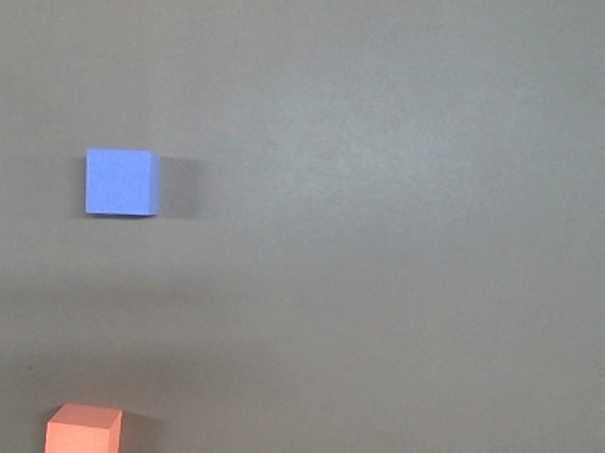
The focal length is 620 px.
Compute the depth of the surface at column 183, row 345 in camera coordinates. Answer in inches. 24.7 in
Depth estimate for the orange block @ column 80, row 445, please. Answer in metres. 0.563 m
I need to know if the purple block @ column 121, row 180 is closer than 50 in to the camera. yes
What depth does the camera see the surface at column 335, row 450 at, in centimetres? 64.5 cm
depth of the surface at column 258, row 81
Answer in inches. 24.5 in
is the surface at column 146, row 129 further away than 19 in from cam yes
